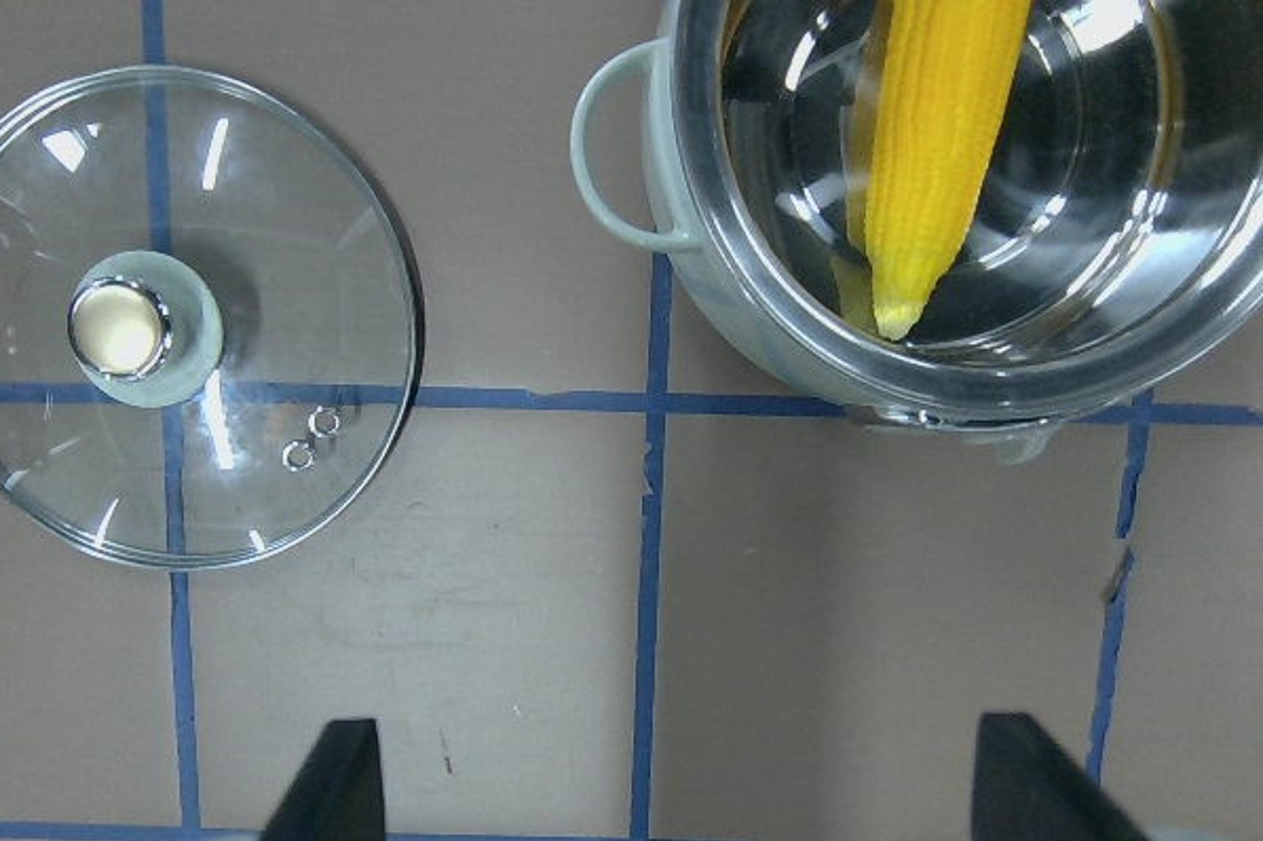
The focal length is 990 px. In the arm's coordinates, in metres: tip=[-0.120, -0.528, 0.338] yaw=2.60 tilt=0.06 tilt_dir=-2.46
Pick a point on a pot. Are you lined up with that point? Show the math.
Pot: at (1105, 269)
Going straight down, the gripper lands at: (629, 479)
Gap right in the picture ≈ 0.199 m
Gap up in the picture ≈ 0.095 m
Picture right, in the arm's axes = (cos(yaw), sin(yaw)) = (cos(2.60), sin(2.60)) = (-0.857, 0.516)
Picture up, in the arm's axes = (-sin(yaw), cos(yaw)) = (-0.516, -0.857)
Move = gap right × picture right + gap up × picture up = 0.199 × (-0.857, 0.516) + 0.095 × (-0.516, -0.857) = (-0.220, 0.021) m
Goal = tip + move = (-0.120, -0.528) + (-0.220, 0.021) = (-0.340, -0.507) m
Length of the move = √((-0.220)² + 0.021²) = 0.221 m
Lined up (within 0.02 m)? 0.221 ≥ 0.02, so no
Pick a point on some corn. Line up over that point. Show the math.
Corn: at (951, 62)
Going straight down, the gripper lands at: (629, 479)
Gap right in the picture ≈ 0.118 m
Gap up in the picture ≈ 0.168 m
Picture right, in the arm's axes = (cos(yaw), sin(yaw)) = (cos(2.60), sin(2.60)) = (-0.857, 0.516)
Picture up, in the arm's axes = (-sin(yaw), cos(yaw)) = (-0.516, -0.857)
Move = gap right × picture right + gap up × picture up = 0.118 × (-0.857, 0.516) + 0.168 × (-0.516, -0.857) = (-0.188, -0.083) m
Goal = tip + move = (-0.120, -0.528) + (-0.188, -0.083) = (-0.308, -0.611) m
Length of the move = √((-0.188)² + (-0.083)²) = 0.206 m
Lined up to begin with (within 0.02 m)? 0.206 ≥ 0.02, so no
